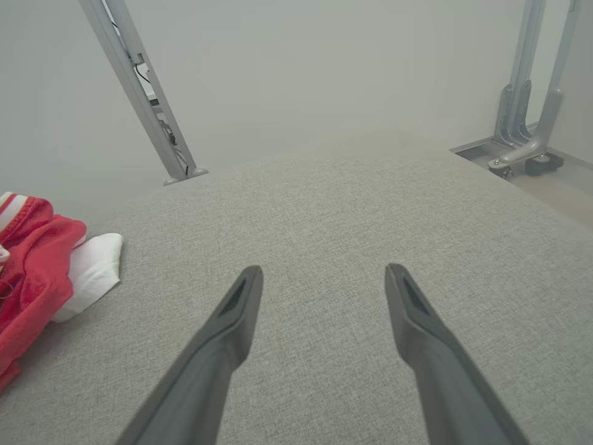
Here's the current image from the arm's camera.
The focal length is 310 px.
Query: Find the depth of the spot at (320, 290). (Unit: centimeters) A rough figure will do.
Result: 23 cm
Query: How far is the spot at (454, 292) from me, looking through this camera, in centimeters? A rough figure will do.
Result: 21 cm
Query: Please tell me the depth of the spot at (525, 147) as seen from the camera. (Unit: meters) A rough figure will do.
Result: 0.87 m
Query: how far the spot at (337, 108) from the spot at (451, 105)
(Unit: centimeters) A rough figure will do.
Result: 37 cm
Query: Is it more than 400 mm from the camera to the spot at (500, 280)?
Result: no
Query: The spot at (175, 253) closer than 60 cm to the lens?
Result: yes
